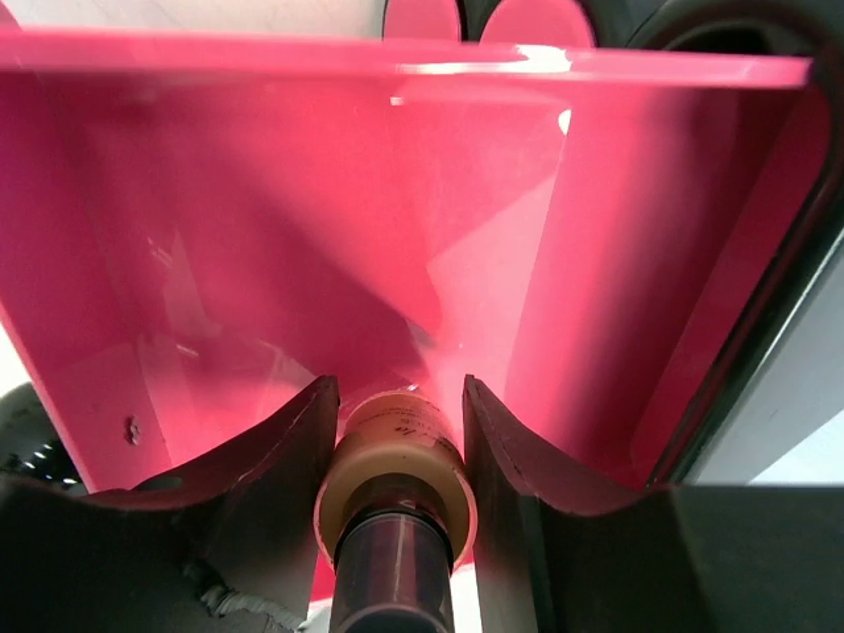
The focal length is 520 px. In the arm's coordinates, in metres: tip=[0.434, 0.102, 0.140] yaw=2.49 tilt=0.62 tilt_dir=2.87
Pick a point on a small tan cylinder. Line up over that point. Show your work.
Small tan cylinder: pixel (397, 464)
Going straight down, the gripper lands at: (400, 381)
Offset right in the picture ≈ -0.022 m
Offset up in the picture ≈ 0.017 m (measured parallel to the ground, though from here the point appears below the landing spot)
Picture right, in the arm's axes = (cos(yaw), sin(yaw)) = (cos(2.49), sin(2.49)) = (-0.795, 0.606)
Picture up, in the arm's axes = (-sin(yaw), cos(yaw)) = (-0.606, -0.795)
Move = offset right × picture right + offset up × picture up = -0.022 × (-0.795, 0.606) + 0.017 × (-0.606, -0.795) = (0.007, -0.027) m
New position = tip + move = (0.434, 0.102) + (0.007, -0.027) = (0.441, 0.075) m
Length of the move = √(0.007² + (-0.027)²) = 0.028 m
Lined up before the move (within 0.02 m)? 0.028 ≥ 0.02, so no
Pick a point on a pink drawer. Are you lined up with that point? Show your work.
Pink drawer: pixel (265, 198)
Going straight down, the gripper lands at: (400, 381)
Offset right in the picture ≈ -0.023 m
Offset up in the picture ≈ 0.055 m
Picture right, in the arm's axes = (cos(yaw), sin(yaw)) = (cos(2.49), sin(2.49)) = (-0.795, 0.606)
Picture up, in the arm's axes = (-sin(yaw), cos(yaw)) = (-0.606, -0.795)
Move = offset right × picture right + offset up × picture up = -0.023 × (-0.795, 0.606) + 0.055 × (-0.606, -0.795) = (-0.015, -0.058) m
New position = tip + move = (0.434, 0.102) + (-0.015, -0.058) = (0.419, 0.044) m
Length of the move = √((-0.015)² + (-0.058)²) = 0.060 m
Lined up (within 0.02 m)? 0.060 ≥ 0.02, so no
